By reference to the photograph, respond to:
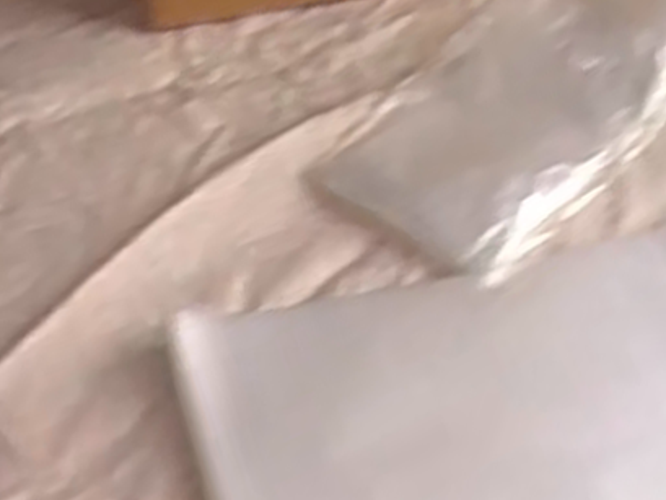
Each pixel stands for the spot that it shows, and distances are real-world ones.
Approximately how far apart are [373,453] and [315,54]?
180mm

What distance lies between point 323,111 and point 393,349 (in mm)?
104

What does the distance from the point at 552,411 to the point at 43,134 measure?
207 mm

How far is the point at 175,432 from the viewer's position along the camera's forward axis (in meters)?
0.371

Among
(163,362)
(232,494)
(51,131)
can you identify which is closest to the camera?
(232,494)

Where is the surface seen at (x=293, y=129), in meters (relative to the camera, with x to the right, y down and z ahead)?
(-0.014, -0.042, 0.447)

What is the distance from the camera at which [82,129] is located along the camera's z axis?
18.09 inches

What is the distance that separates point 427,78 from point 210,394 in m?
0.151

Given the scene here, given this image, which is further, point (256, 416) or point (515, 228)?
point (515, 228)

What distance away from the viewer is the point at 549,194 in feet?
1.387

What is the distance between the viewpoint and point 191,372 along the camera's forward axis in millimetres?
377

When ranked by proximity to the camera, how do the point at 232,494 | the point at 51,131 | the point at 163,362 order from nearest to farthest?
the point at 232,494 < the point at 163,362 < the point at 51,131

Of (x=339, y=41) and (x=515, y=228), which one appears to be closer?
(x=515, y=228)

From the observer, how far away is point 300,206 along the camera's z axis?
42.8 cm

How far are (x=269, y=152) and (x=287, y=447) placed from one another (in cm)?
12.1

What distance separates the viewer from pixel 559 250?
41.7cm

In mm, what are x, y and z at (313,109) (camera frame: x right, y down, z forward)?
(-7, -49, 453)

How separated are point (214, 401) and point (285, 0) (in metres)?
0.195

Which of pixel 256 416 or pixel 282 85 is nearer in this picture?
pixel 256 416

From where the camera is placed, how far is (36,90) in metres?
0.473

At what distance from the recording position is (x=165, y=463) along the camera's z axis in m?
0.366

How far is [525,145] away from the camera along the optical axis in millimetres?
433

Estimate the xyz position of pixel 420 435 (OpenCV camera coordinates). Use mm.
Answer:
(25, 52, 364)
